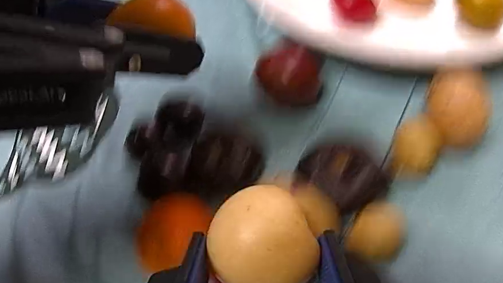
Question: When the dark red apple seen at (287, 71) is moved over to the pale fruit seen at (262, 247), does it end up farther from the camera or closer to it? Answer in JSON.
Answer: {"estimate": "closer"}

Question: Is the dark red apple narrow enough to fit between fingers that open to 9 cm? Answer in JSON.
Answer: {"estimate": true}

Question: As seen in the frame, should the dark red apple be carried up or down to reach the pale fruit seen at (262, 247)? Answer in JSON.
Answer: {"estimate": "down"}

